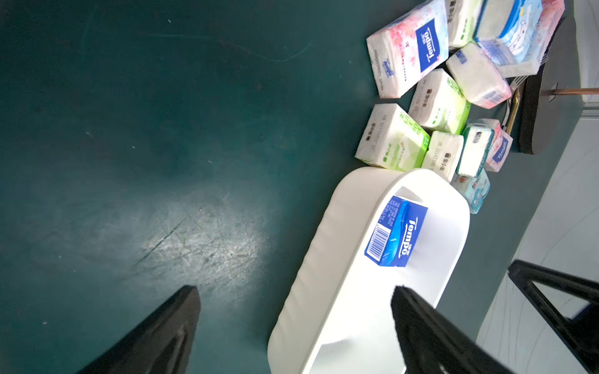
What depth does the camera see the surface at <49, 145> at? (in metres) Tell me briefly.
The depth of the surface at <49, 145> is 0.106 m.
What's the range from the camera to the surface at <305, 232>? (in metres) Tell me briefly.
The scene depth at the surface at <305, 232> is 0.199 m.
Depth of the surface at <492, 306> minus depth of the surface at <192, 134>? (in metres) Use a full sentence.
In this image, the surface at <492, 306> is behind the surface at <192, 134> by roughly 0.439 m.
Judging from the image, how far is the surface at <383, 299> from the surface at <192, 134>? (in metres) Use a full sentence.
The segment joining the surface at <383, 299> and the surface at <192, 134> has a length of 0.277 m.
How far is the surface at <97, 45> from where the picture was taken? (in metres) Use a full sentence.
The distance from the camera to the surface at <97, 45> is 0.106 m.
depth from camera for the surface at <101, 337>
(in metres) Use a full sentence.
Seen from the camera, the surface at <101, 337> lies at a depth of 0.139 m.
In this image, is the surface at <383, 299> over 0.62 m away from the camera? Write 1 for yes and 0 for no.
0
